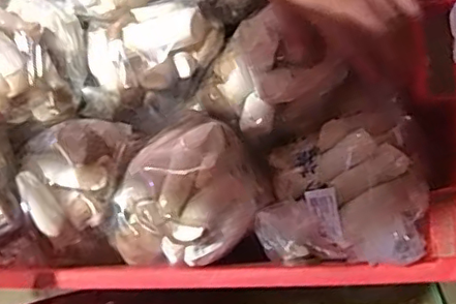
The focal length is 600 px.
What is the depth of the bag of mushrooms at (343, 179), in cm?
55.1
